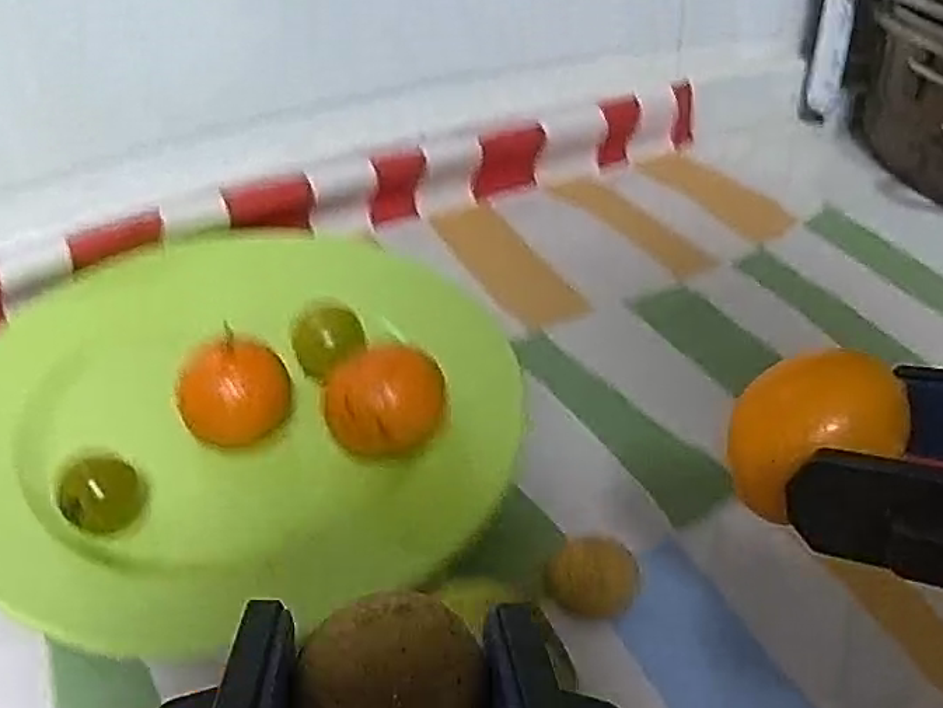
(1) A list sorted from nearest to farthest from the camera puts the small brown fruit at x=594, y=575 before the brown round fruit at x=391, y=698. Is that order wrong or correct?
Solution: Wrong
(2) In this photo, which edge of the small brown fruit at x=594, y=575 faces toward the brown round fruit at x=391, y=698: left or right?
Solution: Left
(3) After the brown round fruit at x=391, y=698 and the small brown fruit at x=594, y=575 trade places, the brown round fruit at x=391, y=698 ends up on which side of where it started in the image, right or left?
Solution: Right
